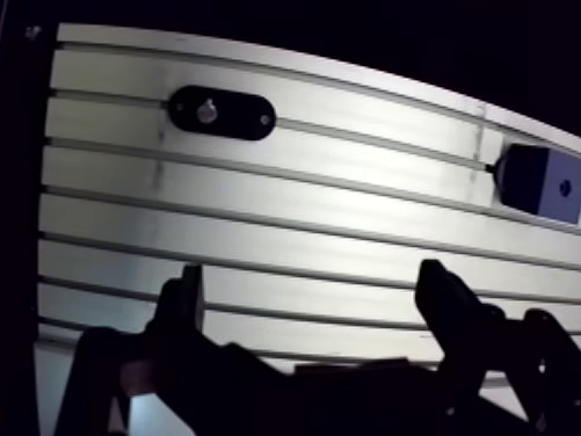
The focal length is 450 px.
**Work out how long the black holder at 251,118 is. Use centimeters. Roughly is fine.**
Best guess, 11 centimetres.

**Would you mind estimating how wide the black holder at 251,118 is? Use centimeters. Roughly is fine.**
Best guess: 5 centimetres.

**depth from camera for the black holder at 251,118
Use centimeters. Roughly is fine.**
I'd estimate 42 centimetres.

